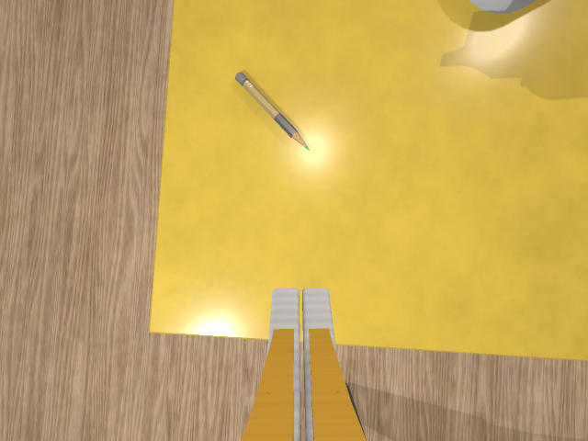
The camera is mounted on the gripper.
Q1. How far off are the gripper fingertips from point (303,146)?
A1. Something like 26.1 cm.

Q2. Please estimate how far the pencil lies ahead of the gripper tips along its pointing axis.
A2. The pencil: 27.6 cm.

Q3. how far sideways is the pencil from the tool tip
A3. About 2.9 cm left.

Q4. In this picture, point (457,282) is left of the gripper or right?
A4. Should be right.

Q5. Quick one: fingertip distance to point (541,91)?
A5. 39.3 cm away.

